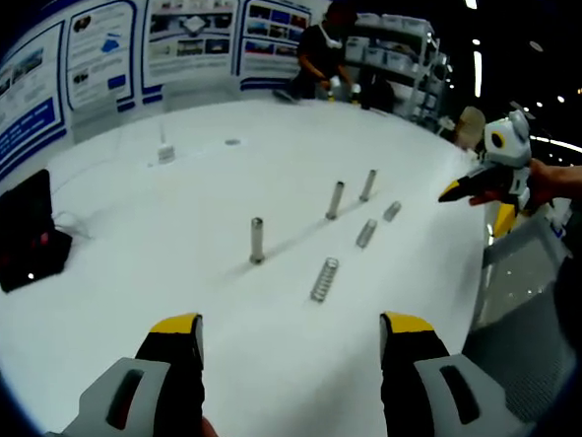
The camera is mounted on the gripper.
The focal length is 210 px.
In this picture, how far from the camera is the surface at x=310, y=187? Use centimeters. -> around 36.1 centimeters
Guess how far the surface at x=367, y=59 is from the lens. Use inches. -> around 76.9 inches
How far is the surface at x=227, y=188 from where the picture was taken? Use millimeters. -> around 330 millimeters
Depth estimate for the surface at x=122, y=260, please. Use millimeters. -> around 194 millimeters
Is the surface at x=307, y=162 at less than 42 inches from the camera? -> yep
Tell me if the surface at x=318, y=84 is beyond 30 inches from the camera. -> yep
